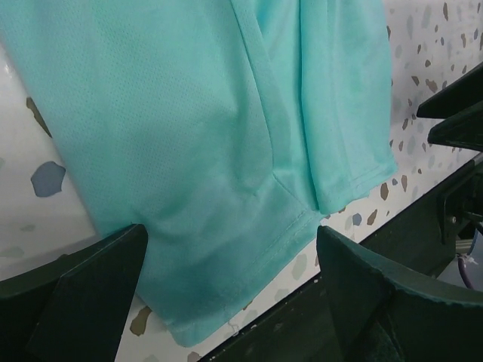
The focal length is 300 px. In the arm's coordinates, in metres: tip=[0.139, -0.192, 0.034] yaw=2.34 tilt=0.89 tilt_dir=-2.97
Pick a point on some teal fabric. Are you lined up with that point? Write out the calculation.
Teal fabric: pixel (219, 124)
Spot straight below the gripper: (209, 222)
Error right in the picture ≈ 0.006 m
Error up in the picture ≈ 0.054 m
Picture right, in the arm's axes = (cos(yaw), sin(yaw)) = (cos(2.34), sin(2.34)) = (-0.696, 0.718)
Picture up, in the arm's axes = (-sin(yaw), cos(yaw)) = (-0.718, -0.696)
Move = error right × picture right + error up × picture up = 0.006 × (-0.696, 0.718) + 0.054 × (-0.718, -0.696) = (-0.043, -0.033) m
Target = tip + move = (0.139, -0.192) + (-0.043, -0.033) = (0.096, -0.225) m
Distance to move = √((-0.043)² + (-0.033)²) = 0.054 m
Lined up (within 0.02 m)? 0.054 ≥ 0.02, so no
